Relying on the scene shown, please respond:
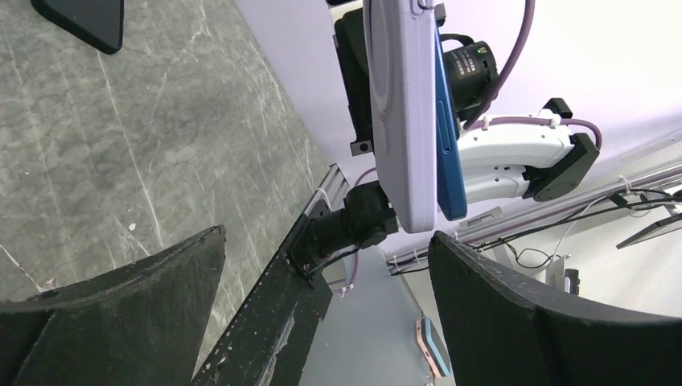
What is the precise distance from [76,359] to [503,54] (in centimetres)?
77.9

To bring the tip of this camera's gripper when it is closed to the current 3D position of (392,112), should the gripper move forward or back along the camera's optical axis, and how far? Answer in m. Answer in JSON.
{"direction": "back", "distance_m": 0.021}

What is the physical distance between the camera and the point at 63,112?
0.285 m

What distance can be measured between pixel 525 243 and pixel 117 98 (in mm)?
899

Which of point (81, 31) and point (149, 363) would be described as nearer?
point (149, 363)

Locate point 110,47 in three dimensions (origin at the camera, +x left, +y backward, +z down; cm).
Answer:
(23.1, -34.6, -14.9)

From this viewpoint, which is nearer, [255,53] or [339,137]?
[255,53]

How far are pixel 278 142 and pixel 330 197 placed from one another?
171 mm

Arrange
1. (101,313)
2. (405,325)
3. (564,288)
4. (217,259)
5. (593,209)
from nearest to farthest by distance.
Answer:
(101,313) → (217,259) → (564,288) → (593,209) → (405,325)

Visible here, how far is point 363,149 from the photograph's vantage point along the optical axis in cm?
25.7

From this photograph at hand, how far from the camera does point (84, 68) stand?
319 millimetres

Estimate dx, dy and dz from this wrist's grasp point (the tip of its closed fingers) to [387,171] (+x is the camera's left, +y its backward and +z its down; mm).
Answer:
(-27, -3, -28)

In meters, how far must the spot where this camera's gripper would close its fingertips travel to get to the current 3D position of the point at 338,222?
0.395

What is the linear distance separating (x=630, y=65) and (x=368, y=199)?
2.039 ft

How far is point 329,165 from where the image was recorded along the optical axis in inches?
32.88

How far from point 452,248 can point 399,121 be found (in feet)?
0.156

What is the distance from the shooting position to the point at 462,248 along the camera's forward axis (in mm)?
116

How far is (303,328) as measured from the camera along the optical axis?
45.5 centimetres

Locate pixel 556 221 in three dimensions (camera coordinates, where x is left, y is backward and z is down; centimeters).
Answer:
(-46.8, -74.6, 5.7)

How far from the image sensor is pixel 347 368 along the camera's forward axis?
0.517 m

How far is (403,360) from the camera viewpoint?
72.8 cm

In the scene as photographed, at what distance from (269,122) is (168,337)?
547mm

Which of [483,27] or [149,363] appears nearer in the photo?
[149,363]

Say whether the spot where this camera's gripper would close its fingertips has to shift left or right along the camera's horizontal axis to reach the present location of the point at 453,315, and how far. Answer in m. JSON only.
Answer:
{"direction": "right", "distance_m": 0.044}

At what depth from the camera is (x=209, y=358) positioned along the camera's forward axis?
31.6cm

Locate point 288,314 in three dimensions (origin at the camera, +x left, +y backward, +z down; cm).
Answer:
(6.6, -44.2, 15.2)

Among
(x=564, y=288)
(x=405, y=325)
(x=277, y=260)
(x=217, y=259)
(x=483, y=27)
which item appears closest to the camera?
(x=217, y=259)
